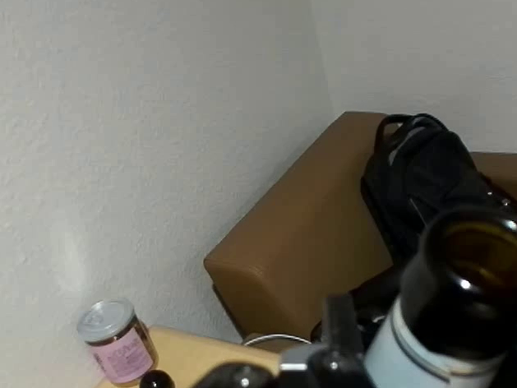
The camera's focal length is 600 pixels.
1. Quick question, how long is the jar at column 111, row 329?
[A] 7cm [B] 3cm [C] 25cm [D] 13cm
[D] 13cm
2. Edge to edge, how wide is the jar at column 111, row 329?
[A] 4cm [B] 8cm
[B] 8cm
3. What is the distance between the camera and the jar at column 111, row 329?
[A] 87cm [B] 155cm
[A] 87cm
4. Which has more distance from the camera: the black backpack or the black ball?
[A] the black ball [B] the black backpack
[B] the black backpack
